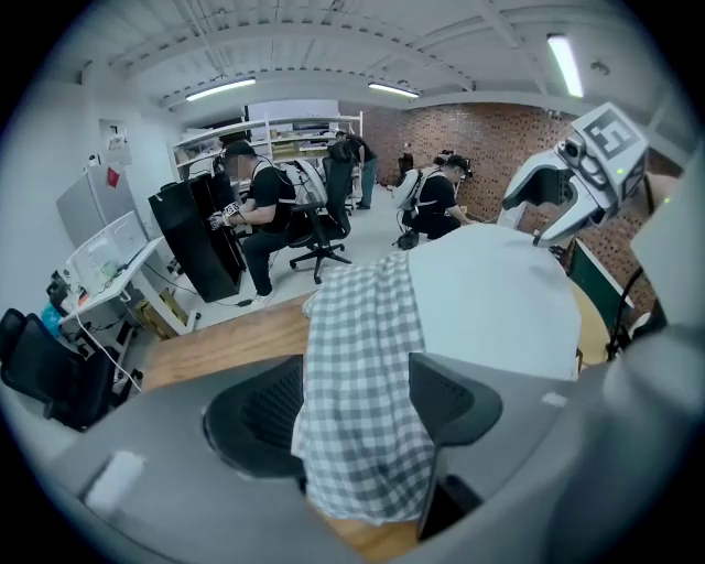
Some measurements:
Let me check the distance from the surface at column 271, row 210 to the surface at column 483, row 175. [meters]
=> 3.62 meters.
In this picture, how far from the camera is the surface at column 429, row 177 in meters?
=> 1.34 meters.
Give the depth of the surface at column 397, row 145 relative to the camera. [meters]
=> 3.94 meters.
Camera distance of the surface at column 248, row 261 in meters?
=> 1.09 meters.
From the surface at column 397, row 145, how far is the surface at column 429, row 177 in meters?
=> 3.80 meters.
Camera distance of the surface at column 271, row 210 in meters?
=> 0.99 meters.
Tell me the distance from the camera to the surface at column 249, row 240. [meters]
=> 1.06 meters.
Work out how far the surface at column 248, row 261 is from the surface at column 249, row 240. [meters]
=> 0.15 meters.
